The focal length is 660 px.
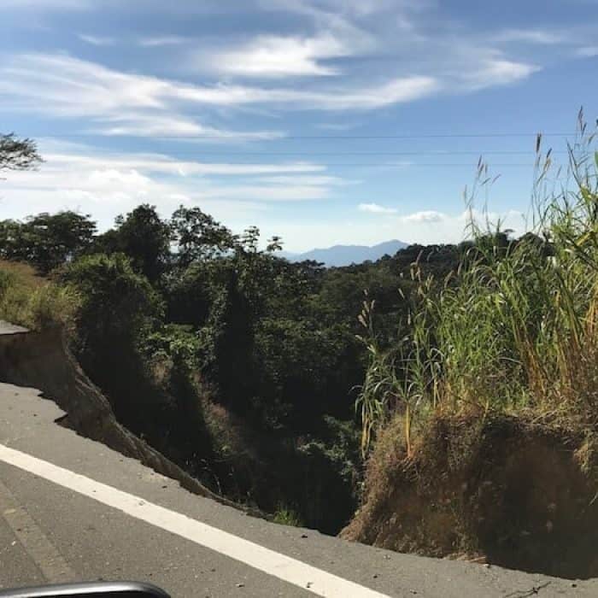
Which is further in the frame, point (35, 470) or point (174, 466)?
point (174, 466)

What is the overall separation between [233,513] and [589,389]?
7.49 ft

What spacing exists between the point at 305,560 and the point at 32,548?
142cm

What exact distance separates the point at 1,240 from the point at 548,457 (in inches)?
1408

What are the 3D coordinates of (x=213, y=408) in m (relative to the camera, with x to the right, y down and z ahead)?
(-3.57, 4.56, 27.55)

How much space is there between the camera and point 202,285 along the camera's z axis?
130 ft

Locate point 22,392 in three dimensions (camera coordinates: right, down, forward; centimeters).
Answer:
(-310, 105, 744)

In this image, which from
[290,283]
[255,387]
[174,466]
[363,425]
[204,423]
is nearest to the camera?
[363,425]

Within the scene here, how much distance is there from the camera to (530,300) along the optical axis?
182 inches

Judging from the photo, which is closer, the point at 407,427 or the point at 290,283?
the point at 407,427

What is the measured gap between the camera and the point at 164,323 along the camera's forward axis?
3503cm

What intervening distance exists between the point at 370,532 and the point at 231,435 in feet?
70.5

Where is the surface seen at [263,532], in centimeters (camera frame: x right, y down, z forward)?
(-20, 130, 369)

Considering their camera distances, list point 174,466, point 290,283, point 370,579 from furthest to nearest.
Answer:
point 290,283, point 174,466, point 370,579

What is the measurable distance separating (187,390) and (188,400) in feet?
1.41

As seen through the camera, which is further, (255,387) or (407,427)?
(255,387)

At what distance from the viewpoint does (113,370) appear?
758 inches

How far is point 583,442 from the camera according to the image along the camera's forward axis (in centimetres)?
393

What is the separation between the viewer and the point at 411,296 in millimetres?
5520

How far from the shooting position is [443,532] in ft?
14.6

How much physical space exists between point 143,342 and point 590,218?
2058cm

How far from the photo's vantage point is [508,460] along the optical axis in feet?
14.0

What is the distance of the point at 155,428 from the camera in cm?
2003
